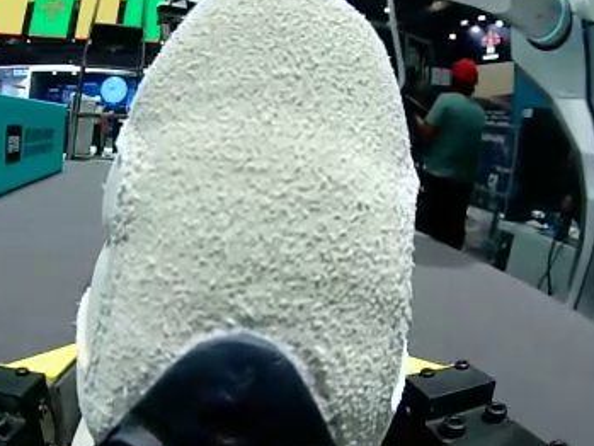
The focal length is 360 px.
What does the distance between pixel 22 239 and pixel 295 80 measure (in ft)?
0.972

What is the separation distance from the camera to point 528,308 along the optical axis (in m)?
0.273

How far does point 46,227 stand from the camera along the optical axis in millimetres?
284

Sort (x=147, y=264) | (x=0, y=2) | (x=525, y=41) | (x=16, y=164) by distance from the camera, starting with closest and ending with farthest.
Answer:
(x=147, y=264) → (x=16, y=164) → (x=525, y=41) → (x=0, y=2)

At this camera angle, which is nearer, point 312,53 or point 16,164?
point 312,53

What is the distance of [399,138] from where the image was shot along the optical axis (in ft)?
0.217

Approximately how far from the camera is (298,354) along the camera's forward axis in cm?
5.2

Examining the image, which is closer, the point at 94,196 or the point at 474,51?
the point at 94,196

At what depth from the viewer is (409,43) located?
256.0cm

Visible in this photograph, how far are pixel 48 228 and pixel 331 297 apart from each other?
0.328m

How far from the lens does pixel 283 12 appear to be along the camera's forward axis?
63mm

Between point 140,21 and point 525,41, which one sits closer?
point 525,41

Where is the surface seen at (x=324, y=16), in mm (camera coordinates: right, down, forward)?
(7, -41, 64)

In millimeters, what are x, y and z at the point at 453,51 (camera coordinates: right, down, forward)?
(2257, -2317, 4272)

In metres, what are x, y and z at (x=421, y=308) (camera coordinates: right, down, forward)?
(0.092, 0.062, 0.249)

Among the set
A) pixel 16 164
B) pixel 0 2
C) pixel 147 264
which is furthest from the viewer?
pixel 0 2

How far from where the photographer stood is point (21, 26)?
3516 millimetres

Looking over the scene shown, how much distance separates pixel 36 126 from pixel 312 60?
1.922ft

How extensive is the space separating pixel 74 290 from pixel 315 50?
7.90 inches

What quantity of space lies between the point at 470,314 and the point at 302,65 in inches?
9.93

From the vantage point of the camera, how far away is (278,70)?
0.203 ft

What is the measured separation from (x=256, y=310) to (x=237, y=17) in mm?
54

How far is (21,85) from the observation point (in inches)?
153.63
